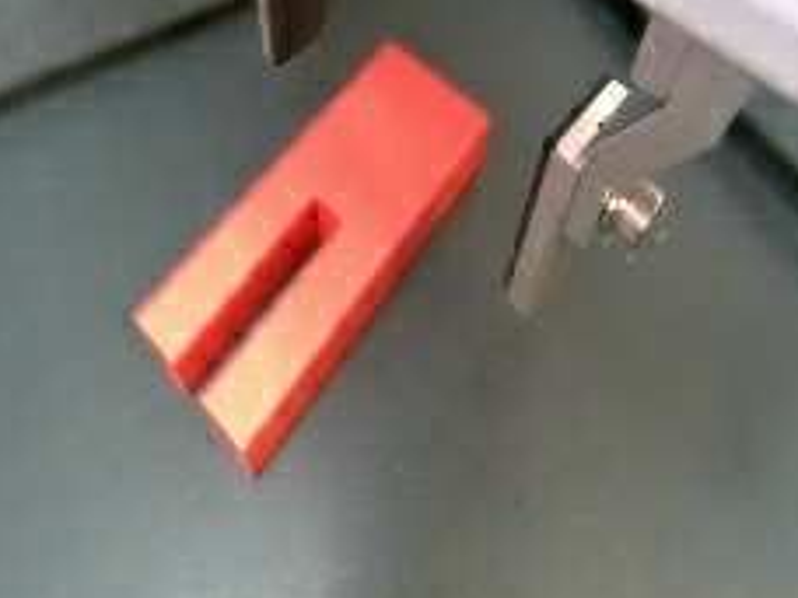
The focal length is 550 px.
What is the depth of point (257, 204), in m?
0.149
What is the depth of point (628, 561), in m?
0.126
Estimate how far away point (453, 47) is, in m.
0.199
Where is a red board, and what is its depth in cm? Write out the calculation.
Location: (334, 222)
Edge pixels: (244, 196), (376, 299)
Apparent size = √((376 - 244)² + (299 - 196)²) = 167 px
True size ≈ 4.2 cm
Depth = focal length · true size / apparent size = 550 · 4.2 / 167 = 13.8 cm
